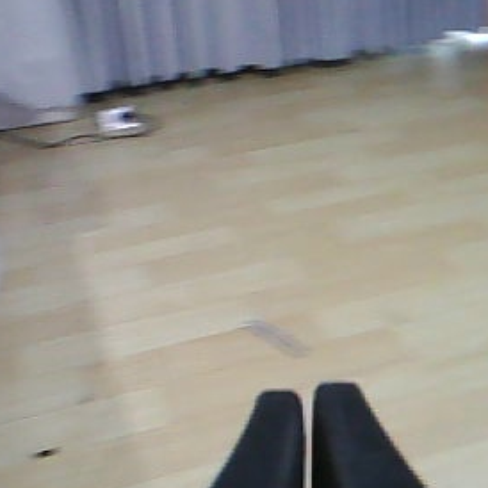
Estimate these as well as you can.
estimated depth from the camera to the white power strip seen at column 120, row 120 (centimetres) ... 300.9
